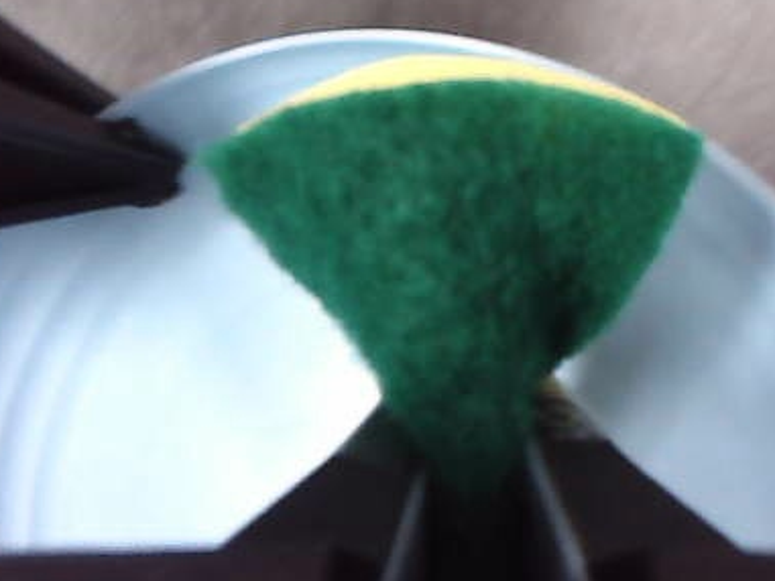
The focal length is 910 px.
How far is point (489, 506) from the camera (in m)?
0.104
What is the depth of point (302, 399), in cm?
24.3
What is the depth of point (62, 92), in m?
0.198
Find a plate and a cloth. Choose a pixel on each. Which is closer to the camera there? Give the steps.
Plate: at (110, 403), depth ~ 22.8 cm
Cloth: at (458, 240), depth ~ 10.1 cm
Comparison: 10.1 < 22.8
Answer: cloth
